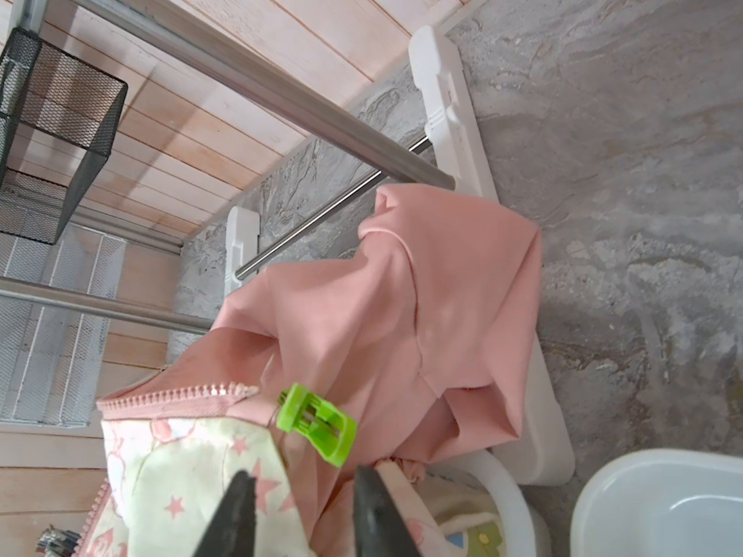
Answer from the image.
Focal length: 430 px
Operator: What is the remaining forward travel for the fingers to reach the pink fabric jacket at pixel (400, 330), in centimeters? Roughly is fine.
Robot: Approx. 8 cm.
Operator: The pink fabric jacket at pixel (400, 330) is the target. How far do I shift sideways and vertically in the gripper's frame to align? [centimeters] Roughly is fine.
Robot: The in-plane displacement from the gripper axis to the pink fabric jacket at pixel (400, 330) amounts to 4 cm to the right and 2 cm down.
